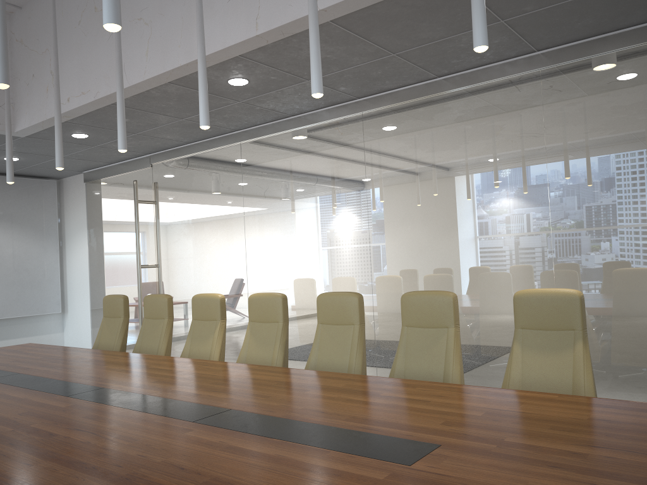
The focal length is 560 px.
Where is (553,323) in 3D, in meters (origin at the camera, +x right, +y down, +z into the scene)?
(1.45, 0.51, 3.54)

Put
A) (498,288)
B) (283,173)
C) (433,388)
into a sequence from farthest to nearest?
1. (283,173)
2. (498,288)
3. (433,388)

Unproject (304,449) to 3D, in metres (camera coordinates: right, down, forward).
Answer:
(-0.08, 0.84, 2.28)

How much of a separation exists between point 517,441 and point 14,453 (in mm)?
2124

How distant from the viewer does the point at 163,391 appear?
11.6ft

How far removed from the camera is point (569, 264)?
16.7ft

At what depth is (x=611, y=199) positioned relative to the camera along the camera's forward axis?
4.88 meters

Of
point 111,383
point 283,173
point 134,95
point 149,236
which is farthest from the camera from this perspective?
point 149,236

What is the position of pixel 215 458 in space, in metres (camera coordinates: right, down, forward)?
(-0.43, 0.86, 2.23)

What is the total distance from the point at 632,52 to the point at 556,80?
2.09 ft

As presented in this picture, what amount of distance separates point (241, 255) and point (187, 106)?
220cm

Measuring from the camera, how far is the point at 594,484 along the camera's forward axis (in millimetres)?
1796

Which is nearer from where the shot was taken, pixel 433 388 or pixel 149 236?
pixel 433 388

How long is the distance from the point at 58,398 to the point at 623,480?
3.11m

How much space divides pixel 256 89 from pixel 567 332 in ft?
12.9

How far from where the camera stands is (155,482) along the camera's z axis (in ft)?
6.60

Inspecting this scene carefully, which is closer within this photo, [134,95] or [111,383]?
[111,383]

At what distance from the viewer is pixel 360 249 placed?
6.48m

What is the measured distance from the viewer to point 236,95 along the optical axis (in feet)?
19.8

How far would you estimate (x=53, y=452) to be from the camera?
2.41m

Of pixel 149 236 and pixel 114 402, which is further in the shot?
pixel 149 236

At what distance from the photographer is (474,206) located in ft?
18.5

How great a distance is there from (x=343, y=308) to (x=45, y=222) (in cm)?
791
